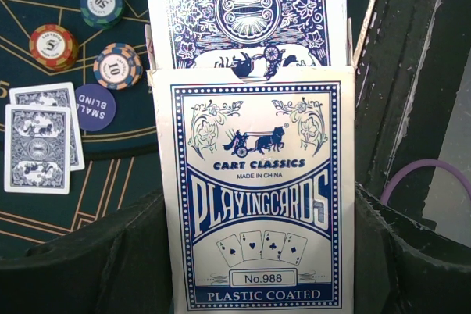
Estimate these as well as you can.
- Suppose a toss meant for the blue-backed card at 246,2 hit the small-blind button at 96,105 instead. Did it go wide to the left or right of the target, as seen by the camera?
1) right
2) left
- 2) left
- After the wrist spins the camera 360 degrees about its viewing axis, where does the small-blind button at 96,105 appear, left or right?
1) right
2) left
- 2) left
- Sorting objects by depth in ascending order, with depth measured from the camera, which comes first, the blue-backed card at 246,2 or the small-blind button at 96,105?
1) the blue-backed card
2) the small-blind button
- 1) the blue-backed card
